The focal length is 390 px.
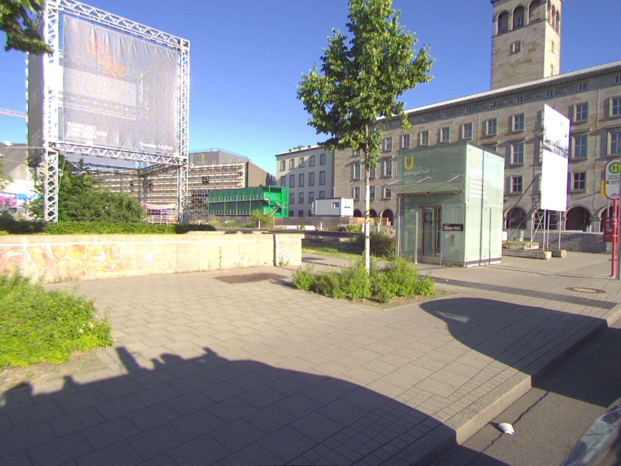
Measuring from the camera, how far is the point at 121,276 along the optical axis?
8.47 meters

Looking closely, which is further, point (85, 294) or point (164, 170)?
point (164, 170)

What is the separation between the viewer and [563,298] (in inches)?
308

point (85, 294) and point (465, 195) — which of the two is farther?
point (465, 195)

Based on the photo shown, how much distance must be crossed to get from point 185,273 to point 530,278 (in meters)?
9.01

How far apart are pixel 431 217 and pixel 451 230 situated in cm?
181

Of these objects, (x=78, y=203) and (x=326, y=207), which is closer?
(x=78, y=203)

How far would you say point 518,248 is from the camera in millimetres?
19025

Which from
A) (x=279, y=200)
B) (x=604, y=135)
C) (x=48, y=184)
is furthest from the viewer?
(x=279, y=200)

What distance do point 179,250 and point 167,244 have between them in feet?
1.21

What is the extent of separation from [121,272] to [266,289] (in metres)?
3.47

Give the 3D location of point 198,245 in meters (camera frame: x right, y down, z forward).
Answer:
(-2.85, 0.31, 9.75)

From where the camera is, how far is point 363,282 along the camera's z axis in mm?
7321

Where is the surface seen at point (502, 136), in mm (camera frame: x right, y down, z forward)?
(27124, -13104, 55329)

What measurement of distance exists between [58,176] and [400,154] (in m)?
13.5

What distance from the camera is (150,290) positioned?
708 cm

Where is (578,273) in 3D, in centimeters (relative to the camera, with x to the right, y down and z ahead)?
(838, 120, 1233)

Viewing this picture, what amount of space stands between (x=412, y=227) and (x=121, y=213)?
1129 centimetres

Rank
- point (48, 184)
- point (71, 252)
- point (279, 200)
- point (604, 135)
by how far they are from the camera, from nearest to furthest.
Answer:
point (71, 252), point (48, 184), point (604, 135), point (279, 200)

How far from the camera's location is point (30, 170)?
1664 centimetres

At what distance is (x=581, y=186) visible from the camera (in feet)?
160

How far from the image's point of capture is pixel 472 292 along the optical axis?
27.6 feet

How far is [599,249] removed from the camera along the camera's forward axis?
2453 centimetres
